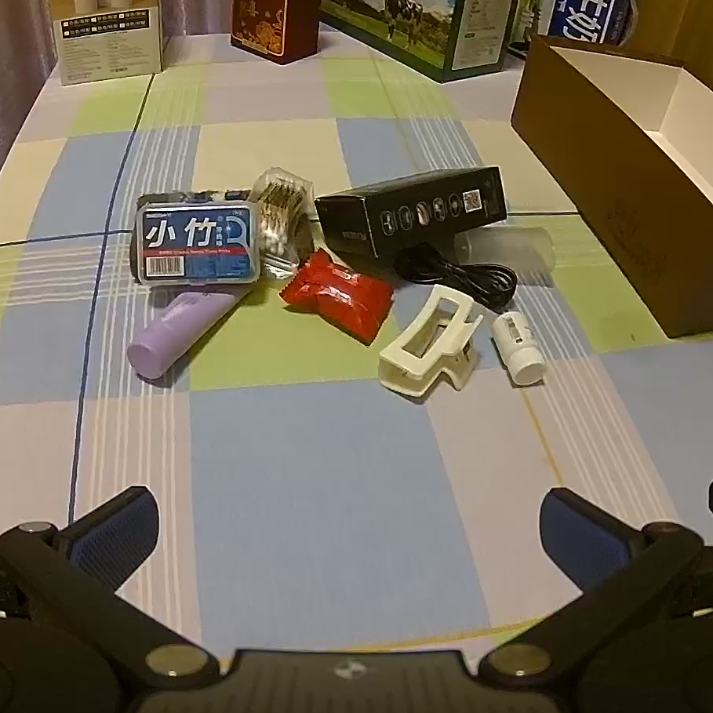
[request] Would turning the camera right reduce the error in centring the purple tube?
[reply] No
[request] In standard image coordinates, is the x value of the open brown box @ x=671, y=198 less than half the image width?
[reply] No
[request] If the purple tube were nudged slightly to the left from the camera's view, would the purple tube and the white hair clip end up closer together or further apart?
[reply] Further apart
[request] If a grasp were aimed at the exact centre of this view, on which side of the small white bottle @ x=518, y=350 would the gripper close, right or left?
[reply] Left
